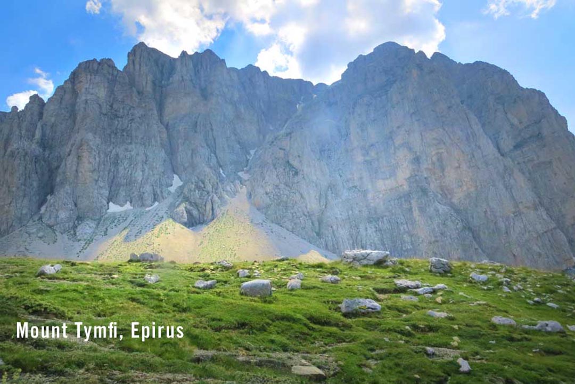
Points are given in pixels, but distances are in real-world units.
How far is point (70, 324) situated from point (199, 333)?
609 centimetres

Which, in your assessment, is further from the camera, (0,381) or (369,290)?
(369,290)

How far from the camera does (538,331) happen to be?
82.5ft

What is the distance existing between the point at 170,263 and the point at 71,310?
105 ft

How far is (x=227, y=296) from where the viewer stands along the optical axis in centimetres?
2670

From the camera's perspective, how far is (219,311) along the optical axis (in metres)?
22.0

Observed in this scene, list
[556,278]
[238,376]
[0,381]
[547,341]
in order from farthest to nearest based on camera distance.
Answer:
[556,278], [547,341], [238,376], [0,381]

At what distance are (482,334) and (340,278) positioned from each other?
57.9ft

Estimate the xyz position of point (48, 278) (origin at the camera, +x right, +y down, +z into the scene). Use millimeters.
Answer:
(-20298, 7338, 30391)

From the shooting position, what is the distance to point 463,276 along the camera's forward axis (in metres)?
44.6

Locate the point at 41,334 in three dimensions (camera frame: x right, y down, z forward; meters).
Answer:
(-10.54, 6.09, 15.38)

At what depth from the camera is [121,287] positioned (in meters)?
27.6

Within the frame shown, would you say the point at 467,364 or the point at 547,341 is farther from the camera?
the point at 547,341

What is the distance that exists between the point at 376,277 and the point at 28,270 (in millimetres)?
36213

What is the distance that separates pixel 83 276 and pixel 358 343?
82.5 ft

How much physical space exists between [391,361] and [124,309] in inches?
584

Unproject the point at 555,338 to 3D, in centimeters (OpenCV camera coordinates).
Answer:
(1752, 959, 2342)

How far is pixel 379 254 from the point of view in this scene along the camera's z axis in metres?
51.2

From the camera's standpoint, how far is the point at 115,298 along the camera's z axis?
74.3 ft

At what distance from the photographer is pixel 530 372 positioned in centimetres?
1819

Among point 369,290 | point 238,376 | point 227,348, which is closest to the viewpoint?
point 238,376

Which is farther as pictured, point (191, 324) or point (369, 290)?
point (369, 290)

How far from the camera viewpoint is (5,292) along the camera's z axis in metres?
19.6
